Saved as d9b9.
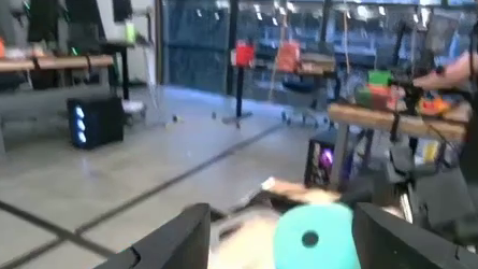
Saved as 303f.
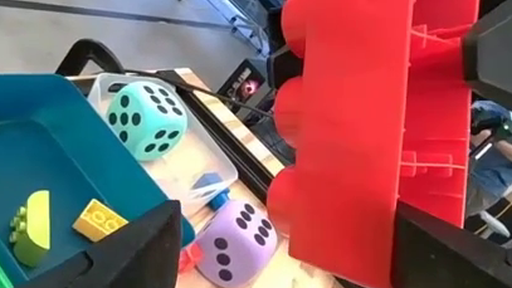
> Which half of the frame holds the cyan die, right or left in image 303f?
left
